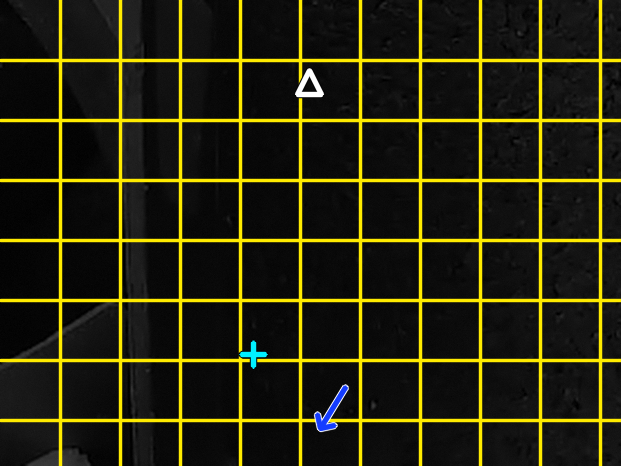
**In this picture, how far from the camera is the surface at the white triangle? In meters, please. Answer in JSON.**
{"value_m": 0.124}

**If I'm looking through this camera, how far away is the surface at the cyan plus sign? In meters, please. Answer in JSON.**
{"value_m": 0.131}

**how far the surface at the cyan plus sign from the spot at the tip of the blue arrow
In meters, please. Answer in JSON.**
{"value_m": 0.011}

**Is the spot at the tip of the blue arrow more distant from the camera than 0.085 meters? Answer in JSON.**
{"value": true}

